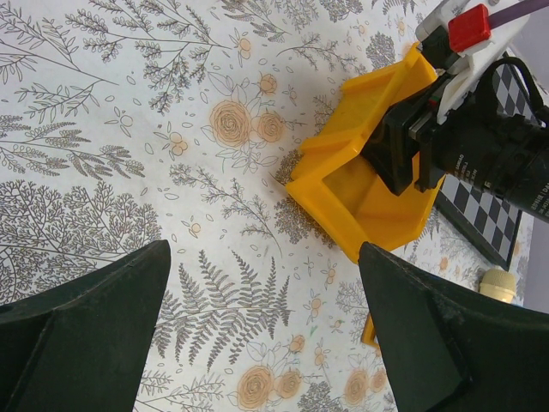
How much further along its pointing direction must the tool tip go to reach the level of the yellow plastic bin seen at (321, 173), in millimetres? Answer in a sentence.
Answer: The along-axis distance from the fingertips to the yellow plastic bin seen at (321, 173) works out to 118 millimetres.
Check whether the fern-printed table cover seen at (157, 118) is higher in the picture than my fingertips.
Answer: Yes.
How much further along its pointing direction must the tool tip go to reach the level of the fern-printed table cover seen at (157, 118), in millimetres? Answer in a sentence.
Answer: The along-axis distance from the fingertips to the fern-printed table cover seen at (157, 118) works out to 130 millimetres.
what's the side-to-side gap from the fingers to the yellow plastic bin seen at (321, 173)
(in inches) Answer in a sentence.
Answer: Measured sideways from the fingers, the position of the yellow plastic bin seen at (321, 173) is 2 inches right.
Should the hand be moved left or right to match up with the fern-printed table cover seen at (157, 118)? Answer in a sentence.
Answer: Horizontally, the fern-printed table cover seen at (157, 118) is offset from the gripper to the left.
